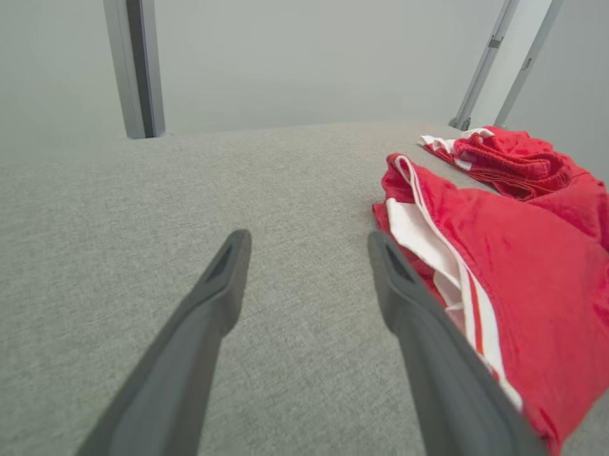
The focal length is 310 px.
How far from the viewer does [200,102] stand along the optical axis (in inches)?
24.62

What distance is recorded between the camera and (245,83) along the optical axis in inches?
25.50

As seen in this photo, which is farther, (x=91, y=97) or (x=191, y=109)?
(x=191, y=109)

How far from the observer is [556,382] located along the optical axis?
0.447 ft

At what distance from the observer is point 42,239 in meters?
0.183

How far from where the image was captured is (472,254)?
0.620 feet

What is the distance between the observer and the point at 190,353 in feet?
0.224

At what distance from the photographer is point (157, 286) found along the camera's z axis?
16.6cm

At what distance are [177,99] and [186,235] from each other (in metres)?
0.507

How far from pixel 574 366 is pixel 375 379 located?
0.098 m

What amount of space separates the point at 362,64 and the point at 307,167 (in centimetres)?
60.9

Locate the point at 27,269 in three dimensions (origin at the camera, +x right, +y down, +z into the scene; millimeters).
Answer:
(-144, 22, 165)

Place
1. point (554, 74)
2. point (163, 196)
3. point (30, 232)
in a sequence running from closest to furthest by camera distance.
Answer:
point (30, 232), point (163, 196), point (554, 74)

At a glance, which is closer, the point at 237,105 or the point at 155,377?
the point at 155,377

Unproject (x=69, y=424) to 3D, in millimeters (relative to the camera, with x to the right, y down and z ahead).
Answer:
(-86, 72, 115)

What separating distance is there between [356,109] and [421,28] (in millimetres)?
271

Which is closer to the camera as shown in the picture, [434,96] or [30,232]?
[30,232]

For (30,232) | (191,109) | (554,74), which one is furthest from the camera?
(554,74)

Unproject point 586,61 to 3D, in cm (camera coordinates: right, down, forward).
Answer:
(72.4, -42.8, 72.5)

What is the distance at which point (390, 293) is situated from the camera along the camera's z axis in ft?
0.265

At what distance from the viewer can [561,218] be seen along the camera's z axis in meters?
0.237

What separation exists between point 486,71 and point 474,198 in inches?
40.32

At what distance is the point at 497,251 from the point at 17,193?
32.4cm
